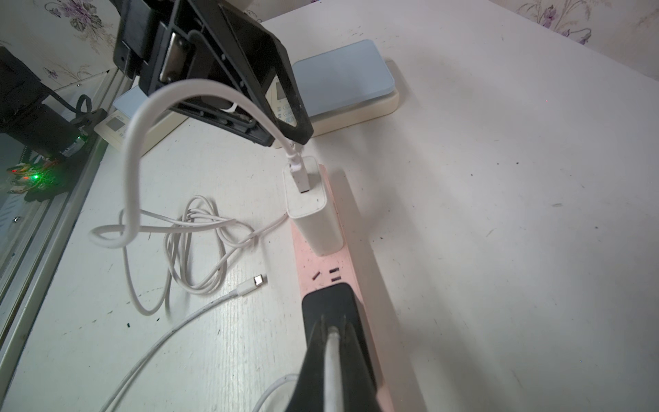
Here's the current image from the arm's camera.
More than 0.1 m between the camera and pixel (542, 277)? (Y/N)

Y.

